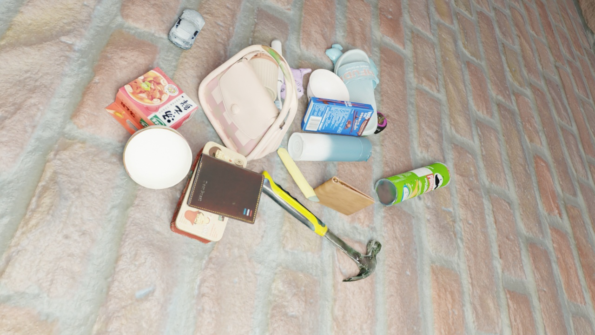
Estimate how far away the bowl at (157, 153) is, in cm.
75.7
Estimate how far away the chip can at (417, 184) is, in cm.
110.4
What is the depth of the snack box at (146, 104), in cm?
81.2
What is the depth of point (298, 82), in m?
1.02
